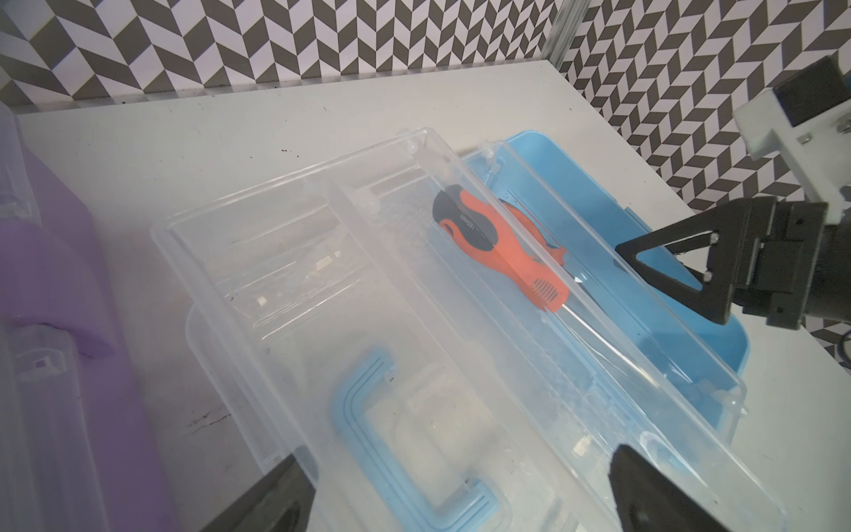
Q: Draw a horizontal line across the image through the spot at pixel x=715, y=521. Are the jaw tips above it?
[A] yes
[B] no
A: [A]
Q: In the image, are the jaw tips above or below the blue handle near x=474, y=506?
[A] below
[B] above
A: [B]
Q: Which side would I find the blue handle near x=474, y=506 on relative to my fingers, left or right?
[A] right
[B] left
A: [A]
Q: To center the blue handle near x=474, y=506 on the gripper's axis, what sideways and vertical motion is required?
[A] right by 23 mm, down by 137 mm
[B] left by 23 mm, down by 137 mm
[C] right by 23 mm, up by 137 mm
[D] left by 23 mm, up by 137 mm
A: [A]
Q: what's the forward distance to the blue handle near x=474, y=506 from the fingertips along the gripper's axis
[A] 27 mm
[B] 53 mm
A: [B]
